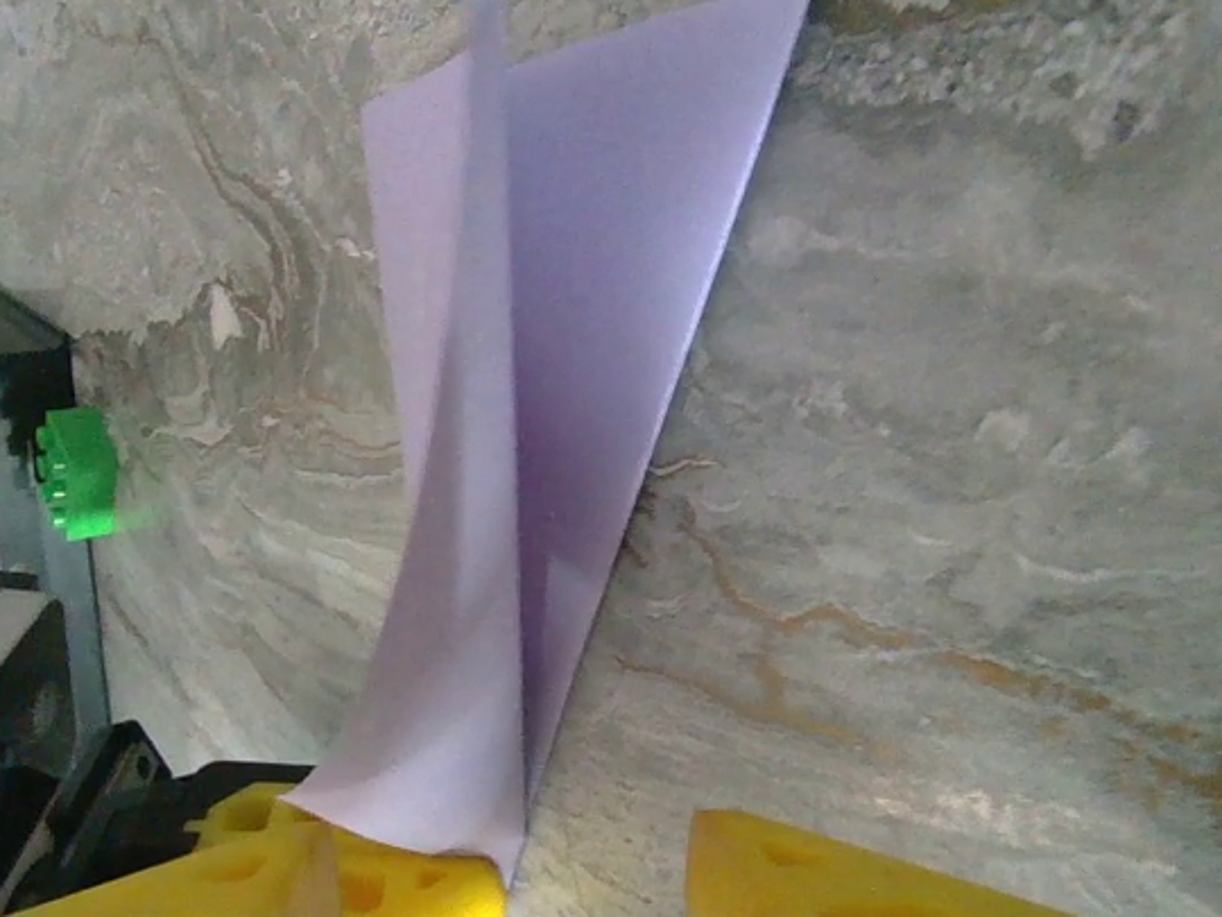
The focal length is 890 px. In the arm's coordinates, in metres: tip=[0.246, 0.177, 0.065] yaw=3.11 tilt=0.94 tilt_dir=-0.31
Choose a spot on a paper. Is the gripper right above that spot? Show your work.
Paper: at (557, 193)
Spot straight below the gripper: (800, 725)
Error right in the image ≈ -0.045 m
Error up in the image ≈ 0.076 m
Image right, in the arm's axes = (cos(yaw), sin(yaw)) = (cos(3.11), sin(3.11)) = (-1.000, 0.032)
Image up, in the arm's axes = (-sin(yaw), cos(yaw)) = (-0.032, -1.000)
Move = error right × image right + error up × image up = -0.045 × (-1.000, 0.032) + 0.076 × (-0.032, -1.000) = (0.043, -0.077) m
Goal = tip + move = (0.246, 0.177) + (0.043, -0.077) = (0.289, 0.100) m
Distance to move = √(0.043² + (-0.077)²) = 0.088 m
Lined up (within 0.02 m)? 0.088 ≥ 0.02, so no
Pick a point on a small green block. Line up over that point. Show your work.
Small green block: at (75, 449)
Spot straight below the gripper: (800, 725)
Error right in the image ≈ -0.326 m
Error up in the image ≈ 0.012 m
Image right, in the arm's axes = (cos(yaw), sin(yaw)) = (cos(3.11), sin(3.11)) = (-1.000, 0.032)
Image up, in the arm's axes = (-sin(yaw), cos(yaw)) = (-0.032, -1.000)
Move = error right × image right + error up × image up = -0.326 × (-1.000, 0.032) + 0.012 × (-0.032, -1.000) = (0.326, -0.022) m
Goal = tip + move = (0.246, 0.177) + (0.326, -0.022) = (0.572, 0.155) m
Distance to move = √(0.326² + (-0.022)²) = 0.327 m
Lined up to begin with (within 0.02 m)? 0.327 ≥ 0.02, so no
